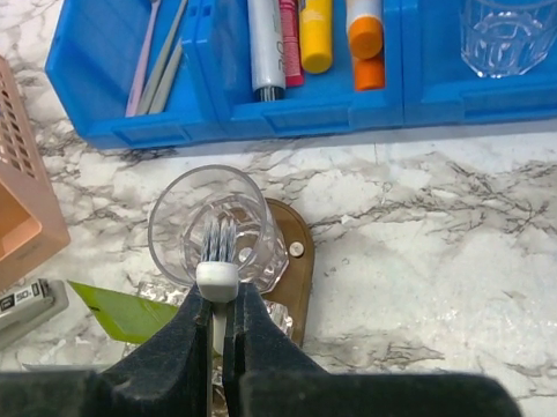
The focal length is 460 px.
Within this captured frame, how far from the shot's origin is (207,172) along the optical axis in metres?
0.308

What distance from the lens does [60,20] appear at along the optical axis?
0.418 metres

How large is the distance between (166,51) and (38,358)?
1.153ft

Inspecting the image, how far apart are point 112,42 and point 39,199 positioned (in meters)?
0.183

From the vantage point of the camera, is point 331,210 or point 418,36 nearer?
point 418,36

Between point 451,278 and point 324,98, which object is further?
point 324,98

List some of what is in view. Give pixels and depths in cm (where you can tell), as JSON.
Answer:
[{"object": "clear cup", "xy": [510, 7]}, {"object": "white toothbrush", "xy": [217, 267], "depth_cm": 11.5}]

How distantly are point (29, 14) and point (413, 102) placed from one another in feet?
1.856

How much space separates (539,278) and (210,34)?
0.303 m

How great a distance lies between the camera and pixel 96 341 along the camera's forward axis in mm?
413

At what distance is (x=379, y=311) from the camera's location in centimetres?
35.4

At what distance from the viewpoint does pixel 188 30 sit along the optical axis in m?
0.361

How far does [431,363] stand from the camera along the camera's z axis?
1.086 ft

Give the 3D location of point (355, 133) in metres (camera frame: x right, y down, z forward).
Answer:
(0.068, -0.066, 0.415)

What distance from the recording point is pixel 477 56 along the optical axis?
0.381 metres

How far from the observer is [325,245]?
1.266 ft

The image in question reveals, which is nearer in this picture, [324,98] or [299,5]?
[324,98]

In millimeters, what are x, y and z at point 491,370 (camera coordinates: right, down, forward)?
(148, 113, 320)
